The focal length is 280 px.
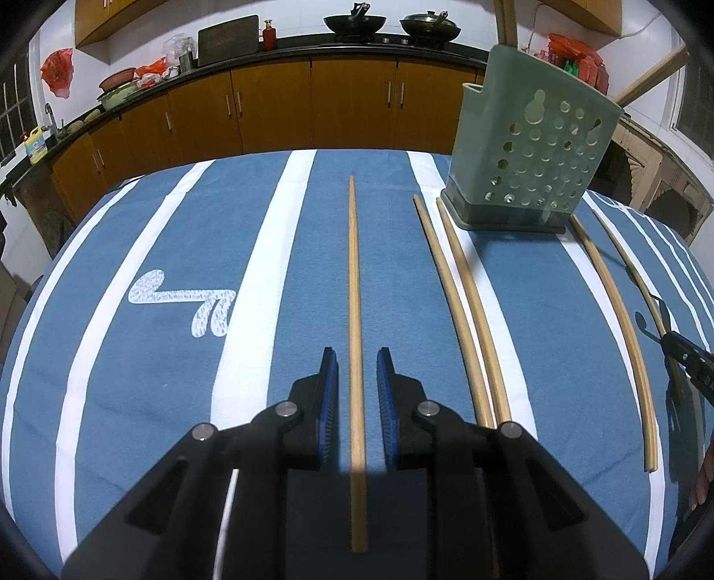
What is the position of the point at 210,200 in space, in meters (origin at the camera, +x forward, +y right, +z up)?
(0.225, -0.138, 0.086)

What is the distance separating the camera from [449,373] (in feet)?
0.420

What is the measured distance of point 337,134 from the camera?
1187 millimetres

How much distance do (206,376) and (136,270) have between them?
0.127 meters

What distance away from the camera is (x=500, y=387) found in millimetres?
120

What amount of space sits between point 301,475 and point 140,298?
16.0cm

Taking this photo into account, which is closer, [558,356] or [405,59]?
[558,356]

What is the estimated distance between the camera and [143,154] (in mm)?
1105

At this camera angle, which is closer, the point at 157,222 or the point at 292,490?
the point at 292,490

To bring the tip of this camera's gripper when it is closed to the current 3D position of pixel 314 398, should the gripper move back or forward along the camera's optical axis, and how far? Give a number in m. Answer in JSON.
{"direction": "back", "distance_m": 0.047}

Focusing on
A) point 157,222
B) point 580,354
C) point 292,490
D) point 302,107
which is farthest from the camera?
point 302,107

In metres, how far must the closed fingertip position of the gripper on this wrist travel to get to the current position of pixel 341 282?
0.053

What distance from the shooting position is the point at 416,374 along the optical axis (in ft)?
0.421

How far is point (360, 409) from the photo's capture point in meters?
0.116

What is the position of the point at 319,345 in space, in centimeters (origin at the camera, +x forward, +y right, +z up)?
(13.7, -1.9, -2.8)

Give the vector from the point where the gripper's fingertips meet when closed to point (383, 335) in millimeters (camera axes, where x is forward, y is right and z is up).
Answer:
(12, 15, 11)

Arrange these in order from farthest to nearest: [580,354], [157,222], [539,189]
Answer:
[157,222] → [539,189] → [580,354]

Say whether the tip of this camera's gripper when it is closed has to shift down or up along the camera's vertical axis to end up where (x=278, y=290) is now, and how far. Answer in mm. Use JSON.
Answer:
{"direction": "up", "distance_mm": 35}

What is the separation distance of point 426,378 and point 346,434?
0.155 feet

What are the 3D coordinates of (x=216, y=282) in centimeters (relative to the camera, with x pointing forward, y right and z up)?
(16.3, -9.2, 0.6)

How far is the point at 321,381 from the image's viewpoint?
0.092 m

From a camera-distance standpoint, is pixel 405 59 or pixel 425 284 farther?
pixel 405 59

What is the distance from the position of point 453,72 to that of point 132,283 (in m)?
1.388

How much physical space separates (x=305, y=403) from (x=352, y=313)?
74 millimetres

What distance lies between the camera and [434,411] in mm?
74

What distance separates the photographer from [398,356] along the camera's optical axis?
5.29 inches

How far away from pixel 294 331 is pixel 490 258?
14.4 cm
